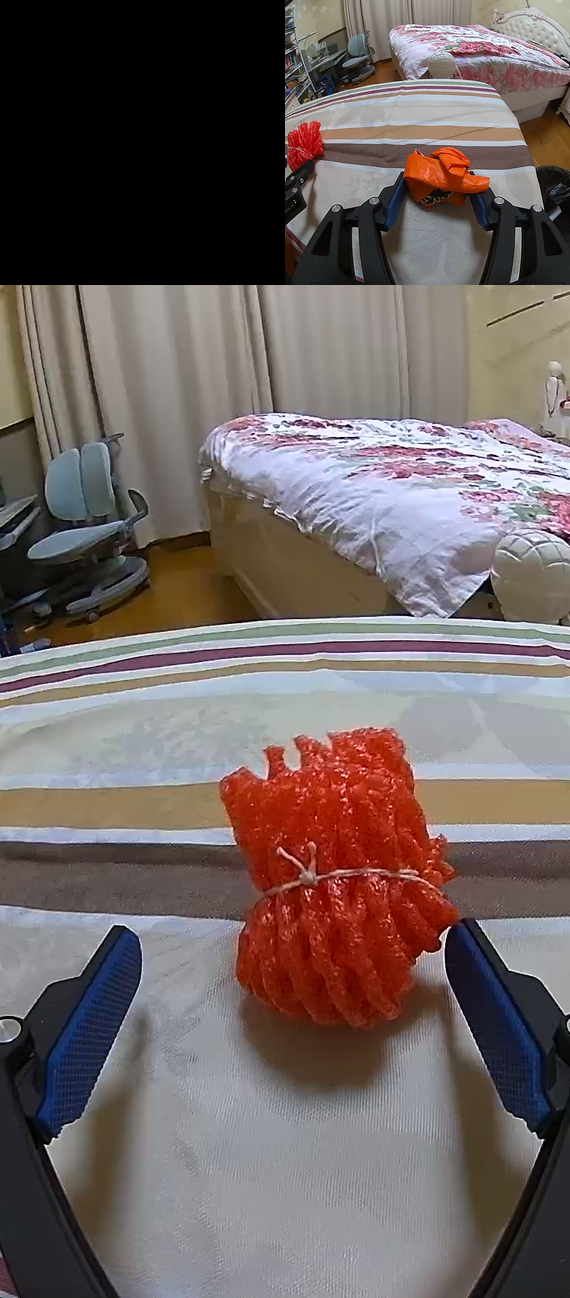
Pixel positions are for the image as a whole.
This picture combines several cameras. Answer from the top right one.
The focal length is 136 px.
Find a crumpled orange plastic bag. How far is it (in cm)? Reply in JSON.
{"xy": [443, 175], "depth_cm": 9.0}
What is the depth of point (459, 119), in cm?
17.5
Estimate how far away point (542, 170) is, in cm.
19.5
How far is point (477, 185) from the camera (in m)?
0.081
